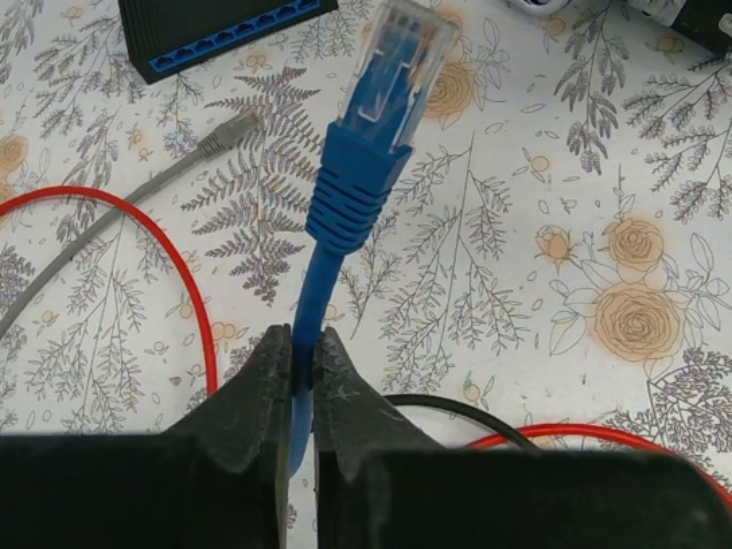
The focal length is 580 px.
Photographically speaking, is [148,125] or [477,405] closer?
[477,405]

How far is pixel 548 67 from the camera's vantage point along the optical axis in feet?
1.137

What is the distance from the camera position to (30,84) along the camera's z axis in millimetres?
404

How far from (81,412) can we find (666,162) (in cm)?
35.9

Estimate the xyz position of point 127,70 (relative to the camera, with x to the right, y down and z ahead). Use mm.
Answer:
(-170, -145, 393)

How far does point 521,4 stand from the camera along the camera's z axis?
0.354m

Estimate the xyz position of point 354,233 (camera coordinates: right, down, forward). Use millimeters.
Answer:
(-2, -7, 104)

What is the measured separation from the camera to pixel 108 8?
0.411 m

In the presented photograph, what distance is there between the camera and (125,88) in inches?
15.32

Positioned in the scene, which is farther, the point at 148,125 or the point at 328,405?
the point at 148,125

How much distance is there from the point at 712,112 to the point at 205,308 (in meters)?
0.300

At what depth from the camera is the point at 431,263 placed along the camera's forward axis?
32.6cm

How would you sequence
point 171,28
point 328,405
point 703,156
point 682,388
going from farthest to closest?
point 171,28 → point 703,156 → point 682,388 → point 328,405

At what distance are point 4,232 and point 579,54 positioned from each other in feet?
1.264

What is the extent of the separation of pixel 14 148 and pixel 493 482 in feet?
1.487

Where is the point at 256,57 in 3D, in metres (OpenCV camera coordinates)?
(-0.074, -0.145, 0.379)

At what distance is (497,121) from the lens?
1.123 ft

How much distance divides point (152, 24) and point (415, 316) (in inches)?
10.06

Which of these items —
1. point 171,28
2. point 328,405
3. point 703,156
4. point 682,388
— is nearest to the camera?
point 328,405

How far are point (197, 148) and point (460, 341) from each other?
198 millimetres

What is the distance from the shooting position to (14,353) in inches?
13.71

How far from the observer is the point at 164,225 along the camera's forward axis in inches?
14.04
